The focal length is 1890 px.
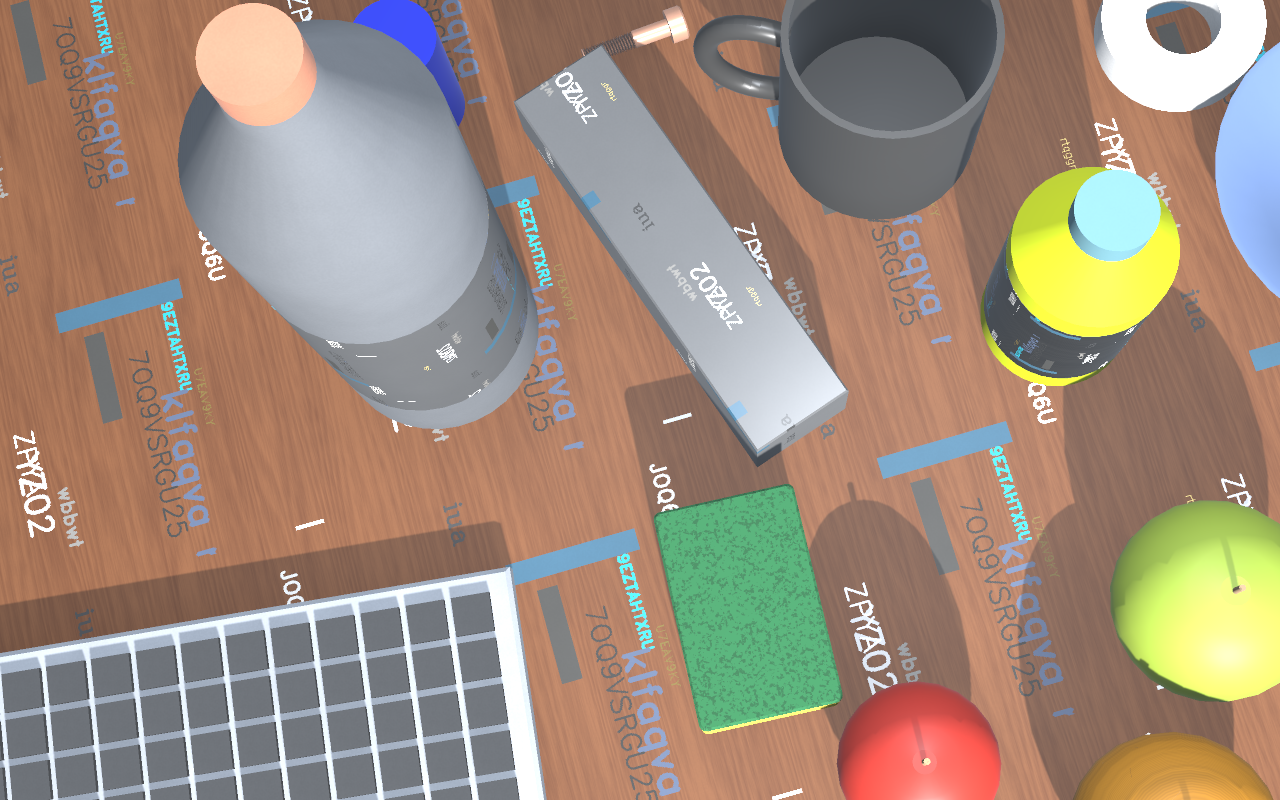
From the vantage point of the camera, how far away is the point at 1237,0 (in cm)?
81.0

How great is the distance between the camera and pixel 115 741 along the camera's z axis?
2.555 feet

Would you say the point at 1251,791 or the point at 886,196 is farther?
the point at 886,196

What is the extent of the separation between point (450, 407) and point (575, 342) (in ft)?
0.229

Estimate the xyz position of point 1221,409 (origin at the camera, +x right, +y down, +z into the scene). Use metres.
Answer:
(0.244, 0.004, 0.793)

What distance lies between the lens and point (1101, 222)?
66.3 centimetres

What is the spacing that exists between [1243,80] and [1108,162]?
0.064m

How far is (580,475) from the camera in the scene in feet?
2.639

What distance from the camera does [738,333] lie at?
775mm

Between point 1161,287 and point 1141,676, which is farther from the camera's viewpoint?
point 1141,676

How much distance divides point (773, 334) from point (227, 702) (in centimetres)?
27.1

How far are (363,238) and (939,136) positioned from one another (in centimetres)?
25.7

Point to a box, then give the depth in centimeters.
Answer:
[681, 256], 78.3 centimeters

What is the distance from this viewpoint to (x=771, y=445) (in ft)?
2.531

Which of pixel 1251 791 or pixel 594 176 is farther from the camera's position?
pixel 594 176

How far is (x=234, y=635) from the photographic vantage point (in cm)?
78.2

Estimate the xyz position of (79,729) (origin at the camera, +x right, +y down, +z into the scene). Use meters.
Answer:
(-0.231, 0.136, 0.778)

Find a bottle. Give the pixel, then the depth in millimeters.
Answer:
(357, 212), 568 millimeters

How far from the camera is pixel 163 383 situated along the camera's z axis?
82.4cm
